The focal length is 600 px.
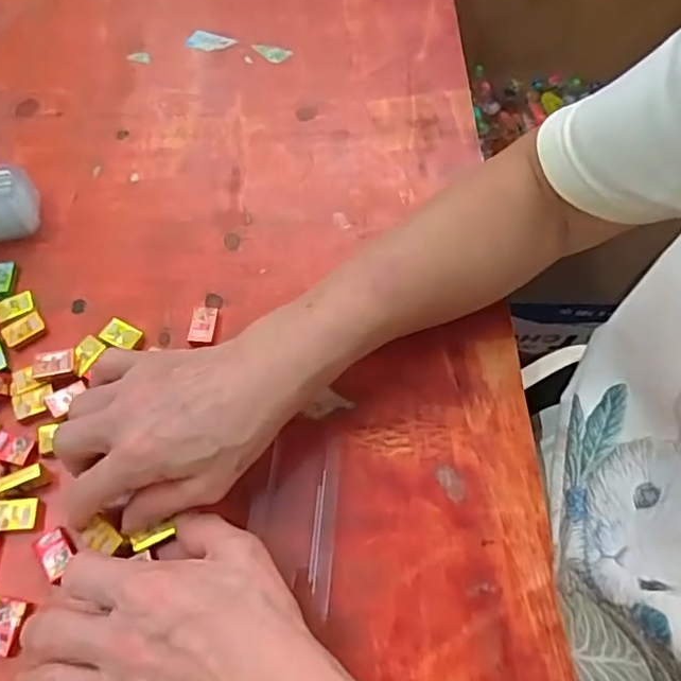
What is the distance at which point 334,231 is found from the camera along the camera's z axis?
0.438 metres

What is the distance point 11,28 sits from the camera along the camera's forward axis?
534 millimetres

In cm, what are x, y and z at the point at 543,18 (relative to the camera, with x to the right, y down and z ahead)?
(29.3, -46.8, 84.6)

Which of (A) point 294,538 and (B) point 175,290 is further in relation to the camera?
(B) point 175,290

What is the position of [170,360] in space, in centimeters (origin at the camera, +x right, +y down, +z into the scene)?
(-9.6, 1.0, 32.9)

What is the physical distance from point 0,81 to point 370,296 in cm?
41.8

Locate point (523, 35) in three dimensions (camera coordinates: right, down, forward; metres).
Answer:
(0.269, -0.453, 0.863)

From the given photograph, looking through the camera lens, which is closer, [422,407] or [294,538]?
[294,538]

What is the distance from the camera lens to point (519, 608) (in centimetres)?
33.1

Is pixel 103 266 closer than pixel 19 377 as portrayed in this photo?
No

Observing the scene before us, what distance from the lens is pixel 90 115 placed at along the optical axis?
1.612ft

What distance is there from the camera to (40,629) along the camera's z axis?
0.273 m

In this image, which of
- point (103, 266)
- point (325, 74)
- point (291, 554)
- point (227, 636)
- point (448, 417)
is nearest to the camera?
point (227, 636)

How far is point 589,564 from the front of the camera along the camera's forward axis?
11.42 inches

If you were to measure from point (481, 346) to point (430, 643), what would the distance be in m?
0.172

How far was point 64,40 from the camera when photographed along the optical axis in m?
0.530

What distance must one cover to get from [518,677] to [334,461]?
0.136m

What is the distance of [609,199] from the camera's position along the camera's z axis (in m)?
0.313

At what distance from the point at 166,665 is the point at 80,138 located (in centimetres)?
40.2

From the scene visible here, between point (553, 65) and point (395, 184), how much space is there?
0.603m

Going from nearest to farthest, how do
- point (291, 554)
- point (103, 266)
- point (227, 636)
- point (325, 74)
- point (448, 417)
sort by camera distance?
point (227, 636) → point (291, 554) → point (448, 417) → point (103, 266) → point (325, 74)

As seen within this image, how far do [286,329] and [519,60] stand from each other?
768 mm

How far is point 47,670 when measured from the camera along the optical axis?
27.2 centimetres
